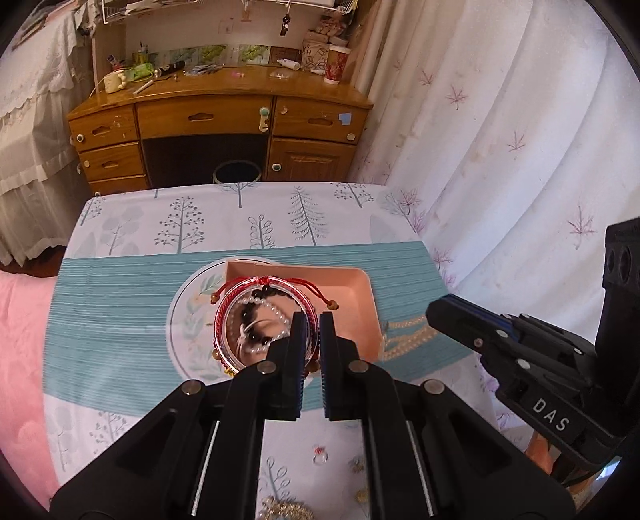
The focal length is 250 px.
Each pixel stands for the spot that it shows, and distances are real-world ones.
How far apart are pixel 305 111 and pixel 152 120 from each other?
0.545 metres

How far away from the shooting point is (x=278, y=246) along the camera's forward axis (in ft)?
1.211

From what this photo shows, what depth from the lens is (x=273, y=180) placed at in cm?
96.1

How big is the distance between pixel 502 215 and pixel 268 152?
0.784m

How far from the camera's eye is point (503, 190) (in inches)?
14.17

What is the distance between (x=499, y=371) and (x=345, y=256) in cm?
30.6

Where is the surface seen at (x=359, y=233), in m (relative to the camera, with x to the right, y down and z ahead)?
(0.078, -0.032, 0.421)

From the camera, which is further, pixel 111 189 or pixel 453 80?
pixel 111 189

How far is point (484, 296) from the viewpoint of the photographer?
0.407 meters

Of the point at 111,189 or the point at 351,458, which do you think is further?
the point at 111,189

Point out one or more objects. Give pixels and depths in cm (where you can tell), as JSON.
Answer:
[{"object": "red cord bracelet", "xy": [224, 316]}, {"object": "white leaf-pattern plate", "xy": [188, 304], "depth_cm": 28.3}, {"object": "wooden desk", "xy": [220, 112], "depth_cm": 68.7}, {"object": "pink tray", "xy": [352, 288], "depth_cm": 34.2}, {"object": "curtain", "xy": [500, 160], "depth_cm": 35.9}]

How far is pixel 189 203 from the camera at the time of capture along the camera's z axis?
385 mm

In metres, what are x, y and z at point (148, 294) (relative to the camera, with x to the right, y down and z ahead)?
(-0.224, 0.057, 0.275)

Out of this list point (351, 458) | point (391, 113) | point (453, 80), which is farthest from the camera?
point (391, 113)

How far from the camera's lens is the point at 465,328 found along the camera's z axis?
11.0cm

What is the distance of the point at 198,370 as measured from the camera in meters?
0.237

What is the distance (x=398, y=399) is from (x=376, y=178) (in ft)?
2.766

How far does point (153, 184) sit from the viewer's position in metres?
0.832
